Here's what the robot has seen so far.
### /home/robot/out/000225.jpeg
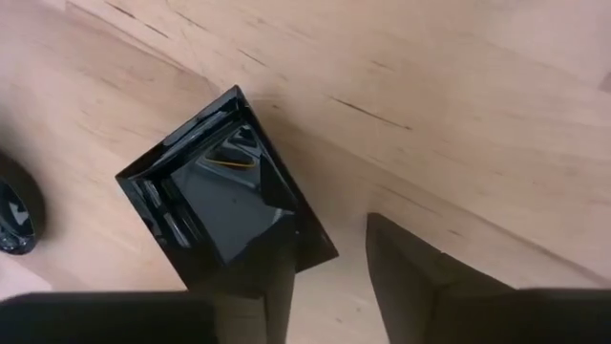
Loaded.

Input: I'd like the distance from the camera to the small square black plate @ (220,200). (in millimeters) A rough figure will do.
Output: 117 mm
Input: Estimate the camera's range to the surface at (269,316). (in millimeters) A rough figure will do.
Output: 62 mm
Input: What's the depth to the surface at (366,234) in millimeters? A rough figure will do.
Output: 114 mm
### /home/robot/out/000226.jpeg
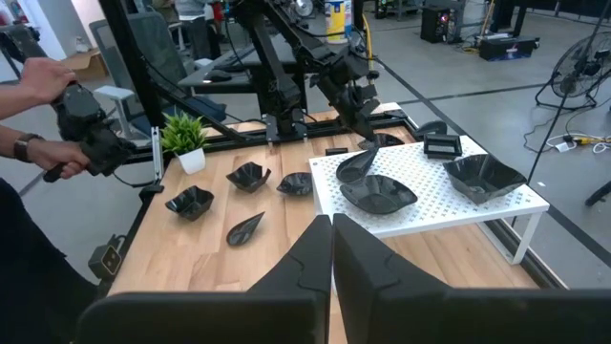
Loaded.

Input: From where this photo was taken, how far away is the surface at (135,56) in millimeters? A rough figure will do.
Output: 770 mm
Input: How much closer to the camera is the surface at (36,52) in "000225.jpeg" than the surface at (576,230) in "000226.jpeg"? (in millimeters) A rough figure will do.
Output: 1448 mm
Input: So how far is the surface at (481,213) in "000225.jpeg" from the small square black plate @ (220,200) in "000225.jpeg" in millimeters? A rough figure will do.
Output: 91 mm
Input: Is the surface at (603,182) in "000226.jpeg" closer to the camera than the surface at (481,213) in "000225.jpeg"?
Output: no
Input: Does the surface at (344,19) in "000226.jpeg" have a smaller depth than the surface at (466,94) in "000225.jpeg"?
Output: no
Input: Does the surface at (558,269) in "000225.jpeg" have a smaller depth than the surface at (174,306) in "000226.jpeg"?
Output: no
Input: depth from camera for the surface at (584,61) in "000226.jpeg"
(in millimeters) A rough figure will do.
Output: 2492 mm
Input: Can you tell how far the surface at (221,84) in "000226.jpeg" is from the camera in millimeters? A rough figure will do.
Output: 1290 mm
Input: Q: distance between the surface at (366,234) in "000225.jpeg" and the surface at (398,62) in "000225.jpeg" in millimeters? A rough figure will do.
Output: 60 mm
